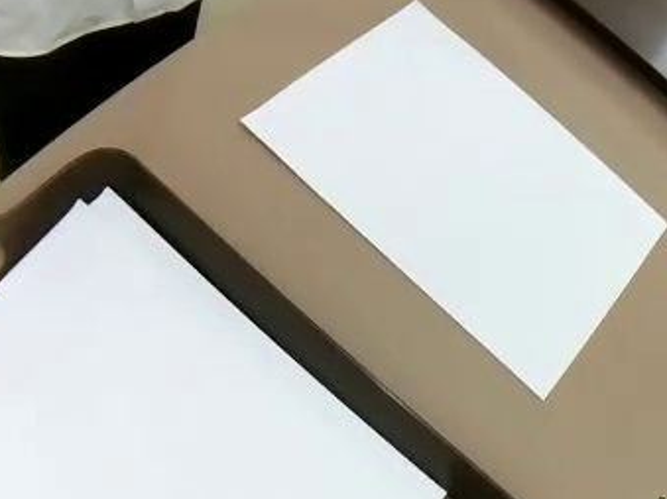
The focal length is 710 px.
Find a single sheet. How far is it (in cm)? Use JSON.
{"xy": [457, 195], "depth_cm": 52.5}
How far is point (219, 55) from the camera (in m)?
0.50
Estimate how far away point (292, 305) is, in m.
0.44
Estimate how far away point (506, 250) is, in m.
0.53
